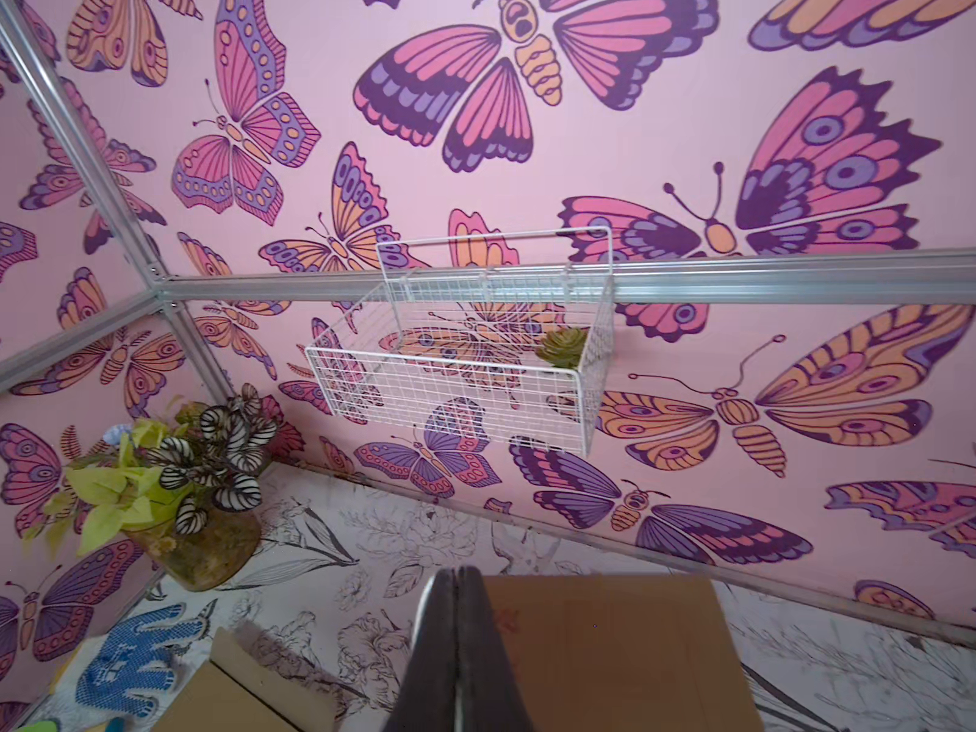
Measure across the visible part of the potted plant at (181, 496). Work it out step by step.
Actual size ≈ 28.0 cm
Edges: (157, 421), (211, 588)
Size in pixels = √((211 - 157)² + (588 - 421)²) = 176 px
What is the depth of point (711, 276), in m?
0.366
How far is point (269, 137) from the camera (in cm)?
51.2
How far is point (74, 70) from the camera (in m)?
0.582
